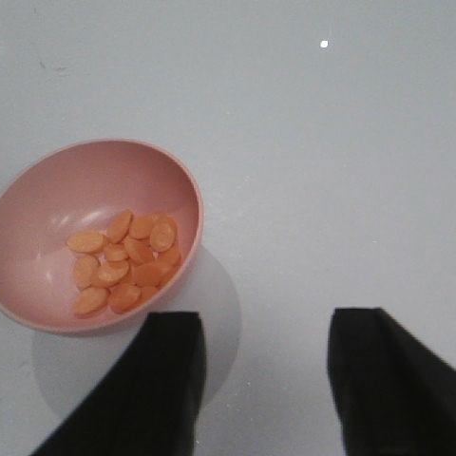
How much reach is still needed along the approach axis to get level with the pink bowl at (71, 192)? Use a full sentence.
Projected onto the approach axis, the distance from the fingertips to the pink bowl at (71, 192) comes to 217 mm.

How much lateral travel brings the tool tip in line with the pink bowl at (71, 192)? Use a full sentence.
To line the gripper up with the pink bowl at (71, 192), it needs to move 134 mm left.

